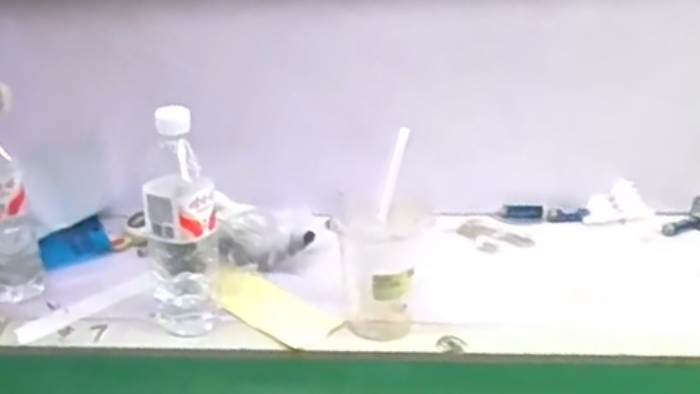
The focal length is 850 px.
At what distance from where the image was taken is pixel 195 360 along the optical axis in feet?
2.737

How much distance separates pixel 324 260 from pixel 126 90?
317 mm

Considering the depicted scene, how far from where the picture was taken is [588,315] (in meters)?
0.904

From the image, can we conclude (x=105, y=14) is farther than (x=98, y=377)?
Yes

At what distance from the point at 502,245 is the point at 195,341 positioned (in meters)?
0.375

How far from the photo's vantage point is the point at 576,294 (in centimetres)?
93.4

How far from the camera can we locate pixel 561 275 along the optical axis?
96.3cm

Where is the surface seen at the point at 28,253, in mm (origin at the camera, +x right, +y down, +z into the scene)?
(-352, 61, 899)

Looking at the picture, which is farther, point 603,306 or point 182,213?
point 603,306

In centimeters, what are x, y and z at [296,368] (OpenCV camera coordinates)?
(-5.4, 16.7, 81.9)

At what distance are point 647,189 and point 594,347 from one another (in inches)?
10.96

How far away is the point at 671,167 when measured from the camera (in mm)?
1060

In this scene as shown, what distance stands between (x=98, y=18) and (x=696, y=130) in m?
0.695

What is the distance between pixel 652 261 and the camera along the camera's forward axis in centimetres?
98.6

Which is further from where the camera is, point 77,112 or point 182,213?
point 77,112

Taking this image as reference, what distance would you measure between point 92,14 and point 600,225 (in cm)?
63.7

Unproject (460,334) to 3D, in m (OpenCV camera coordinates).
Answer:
(0.107, 0.138, 0.859)

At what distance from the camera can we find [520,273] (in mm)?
962

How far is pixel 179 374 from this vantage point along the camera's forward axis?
0.817 m

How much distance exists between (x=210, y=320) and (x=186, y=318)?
0.98 inches

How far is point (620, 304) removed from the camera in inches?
36.14
